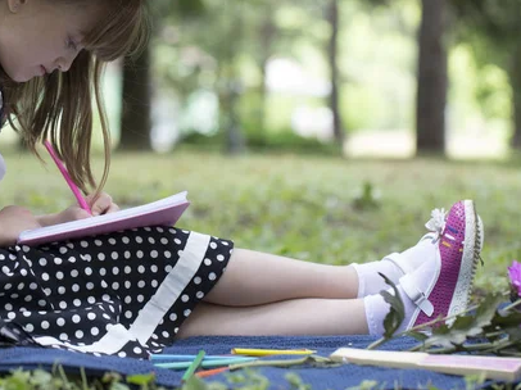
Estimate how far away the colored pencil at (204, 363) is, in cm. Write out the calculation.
Opposite edges: (155, 366), (256, 359)
Actual size parallel to the image plane ≈ 22.7 cm
Size in the image = √((256 - 155)² + (366 - 359)²) = 101 px
Focal length ≈ 940 px
Depth = focal length × actual size / size in the image = 940 × 22.7 / 101 = 211.3 cm
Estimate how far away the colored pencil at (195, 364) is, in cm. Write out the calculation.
Opposite edges: (204, 351), (184, 381)
Actual size parallel to the image plane ≈ 8.0 cm
Size in the image = √((204 - 184)² + (381 - 351)²) = 36 px
Depth = focal length × actual size / size in the image = 940 × 8.0 / 36 = 208.9 cm
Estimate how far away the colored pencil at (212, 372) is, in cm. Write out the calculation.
Opposite edges: (195, 375), (229, 369)
Actual size parallel to the image plane ≈ 7.3 cm
Size in the image = √((229 - 195)² + (375 - 369)²) = 35 px
Depth = focal length × actual size / size in the image = 940 × 7.3 / 35 = 196.1 cm
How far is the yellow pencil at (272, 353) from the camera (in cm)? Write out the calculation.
Opposite edges: (231, 352), (314, 353)
Actual size parallel to the image plane ≈ 19.5 cm
Size in the image = √((314 - 231)² + (353 - 352)²) = 83 px
Depth = focal length × actual size / size in the image = 940 × 19.5 / 83 = 220.8 cm
